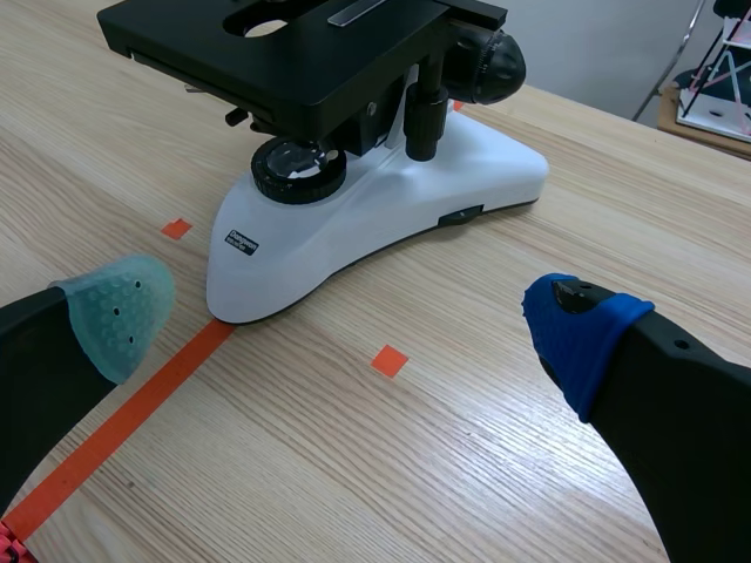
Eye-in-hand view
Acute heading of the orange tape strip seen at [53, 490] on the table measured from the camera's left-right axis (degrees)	56
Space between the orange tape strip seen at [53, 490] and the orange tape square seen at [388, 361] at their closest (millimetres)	101
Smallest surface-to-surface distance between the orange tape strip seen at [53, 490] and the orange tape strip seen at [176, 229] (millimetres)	93
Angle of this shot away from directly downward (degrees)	37
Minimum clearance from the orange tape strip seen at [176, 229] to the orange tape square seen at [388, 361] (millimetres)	193
